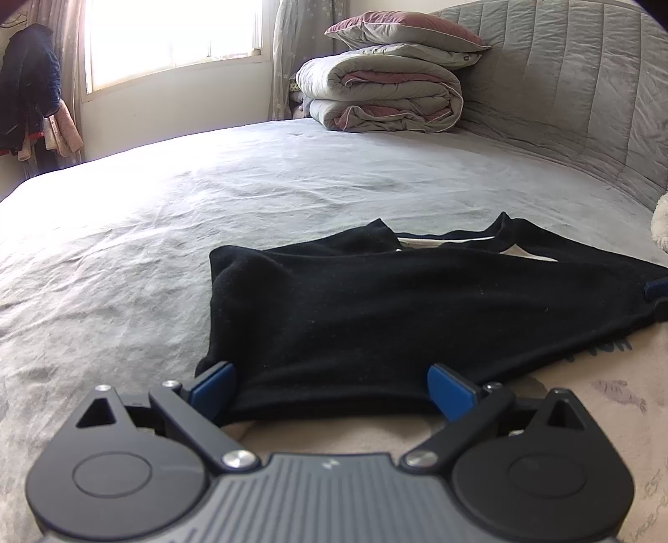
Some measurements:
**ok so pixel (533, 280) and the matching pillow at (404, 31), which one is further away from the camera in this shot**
the matching pillow at (404, 31)

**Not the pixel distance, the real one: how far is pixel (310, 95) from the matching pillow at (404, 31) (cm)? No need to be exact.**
About 47 cm.

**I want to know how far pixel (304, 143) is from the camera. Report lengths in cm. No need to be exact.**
Estimated at 70 cm.

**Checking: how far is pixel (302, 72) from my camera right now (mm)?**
Close to 1072 mm.

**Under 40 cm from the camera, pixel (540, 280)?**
Yes

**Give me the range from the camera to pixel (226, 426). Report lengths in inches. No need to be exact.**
Depth: 5 in.

